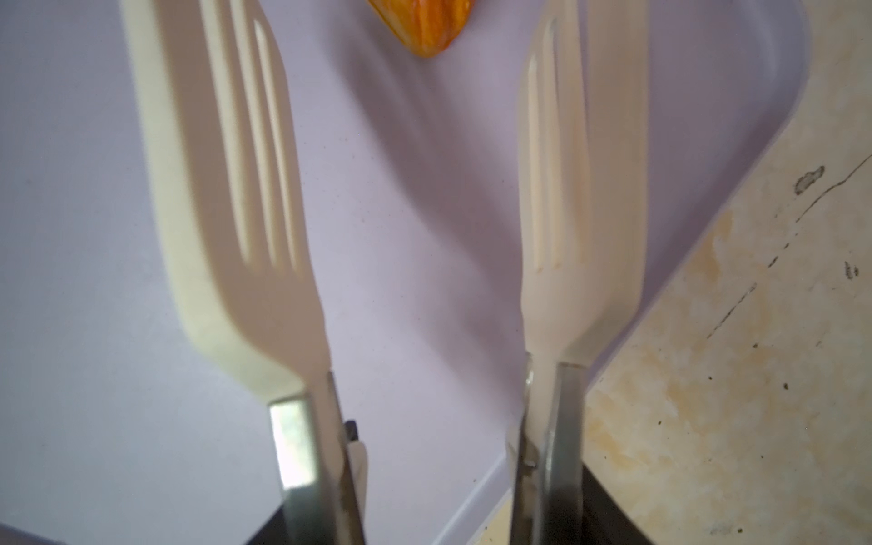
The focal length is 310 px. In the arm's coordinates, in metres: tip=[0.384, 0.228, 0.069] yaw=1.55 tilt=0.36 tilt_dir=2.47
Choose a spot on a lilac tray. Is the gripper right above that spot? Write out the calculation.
Lilac tray: at (137, 445)
Going straight down, the gripper lands at: (414, 359)
Error right in the image ≈ -0.116 m
Error up in the image ≈ -0.025 m
Image right, in the arm's axes = (cos(yaw), sin(yaw)) = (cos(1.55), sin(1.55)) = (0.021, 1.000)
Image up, in the arm's axes = (-sin(yaw), cos(yaw)) = (-1.000, 0.021)
Move = error right × image right + error up × image up = -0.116 × (0.021, 1.000) + (-0.025) × (-1.000, 0.021) = (0.023, -0.117) m
New position = tip + move = (0.384, 0.228) + (0.023, -0.117) = (0.407, 0.111) m
Length of the move = √(0.023² + (-0.117)²) = 0.119 m
Lined up (within 0.02 m)? 0.119 ≥ 0.02, so no
